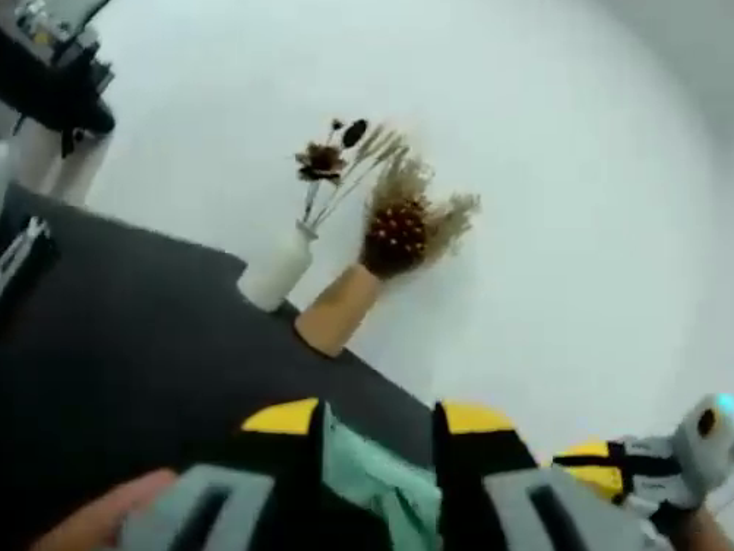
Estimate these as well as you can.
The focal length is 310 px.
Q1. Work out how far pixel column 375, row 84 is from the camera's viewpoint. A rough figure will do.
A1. 61 cm.

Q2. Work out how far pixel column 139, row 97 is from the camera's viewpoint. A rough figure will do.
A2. 62 cm.

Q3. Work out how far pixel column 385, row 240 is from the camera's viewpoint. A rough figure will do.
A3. 44 cm.

